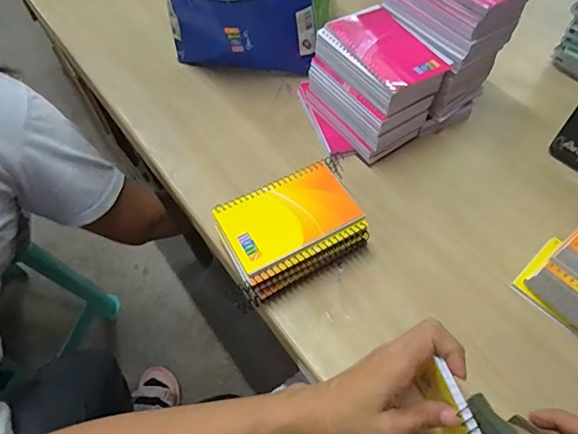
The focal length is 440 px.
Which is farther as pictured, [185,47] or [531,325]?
[185,47]

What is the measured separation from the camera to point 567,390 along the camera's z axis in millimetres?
393

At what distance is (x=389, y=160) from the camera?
0.543 metres

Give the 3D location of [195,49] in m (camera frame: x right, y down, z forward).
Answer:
(-0.136, -0.243, 0.632)

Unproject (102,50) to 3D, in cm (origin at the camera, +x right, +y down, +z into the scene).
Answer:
(-37.0, -33.0, 86.5)

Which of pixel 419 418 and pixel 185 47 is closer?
pixel 419 418

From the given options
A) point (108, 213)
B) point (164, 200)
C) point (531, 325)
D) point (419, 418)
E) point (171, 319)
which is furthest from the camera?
point (171, 319)

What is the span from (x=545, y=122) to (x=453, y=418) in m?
0.422

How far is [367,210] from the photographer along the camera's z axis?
1.600 ft

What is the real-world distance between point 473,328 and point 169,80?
20.25 inches

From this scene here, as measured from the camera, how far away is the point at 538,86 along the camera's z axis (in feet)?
1.976

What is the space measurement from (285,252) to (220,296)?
1083 millimetres

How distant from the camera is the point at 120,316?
1459mm

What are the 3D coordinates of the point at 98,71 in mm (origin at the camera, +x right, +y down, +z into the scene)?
(-359, -275, 823)

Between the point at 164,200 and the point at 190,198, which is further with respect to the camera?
the point at 164,200

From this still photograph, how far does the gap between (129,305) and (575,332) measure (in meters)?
1.350

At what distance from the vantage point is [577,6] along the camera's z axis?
1.836 feet

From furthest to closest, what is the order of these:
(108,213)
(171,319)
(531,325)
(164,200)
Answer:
1. (171,319)
2. (164,200)
3. (108,213)
4. (531,325)

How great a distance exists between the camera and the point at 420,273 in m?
0.458

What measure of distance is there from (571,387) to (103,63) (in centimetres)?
89.1

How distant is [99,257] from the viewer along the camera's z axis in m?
1.538

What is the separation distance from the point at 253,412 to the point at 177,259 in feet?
4.027

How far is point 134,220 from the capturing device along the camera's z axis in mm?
636
